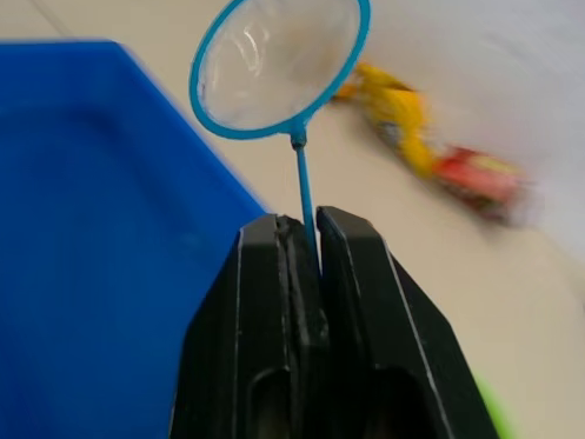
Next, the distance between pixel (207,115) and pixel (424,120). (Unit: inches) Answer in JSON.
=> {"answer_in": 19.1}
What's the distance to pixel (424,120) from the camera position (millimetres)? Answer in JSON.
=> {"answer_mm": 603}
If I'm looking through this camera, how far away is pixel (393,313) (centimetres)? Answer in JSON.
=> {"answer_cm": 6.3}
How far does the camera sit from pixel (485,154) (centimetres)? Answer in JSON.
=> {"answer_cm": 55.0}
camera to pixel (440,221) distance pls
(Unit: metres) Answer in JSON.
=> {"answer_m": 0.475}
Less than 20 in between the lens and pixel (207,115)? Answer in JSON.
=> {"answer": true}
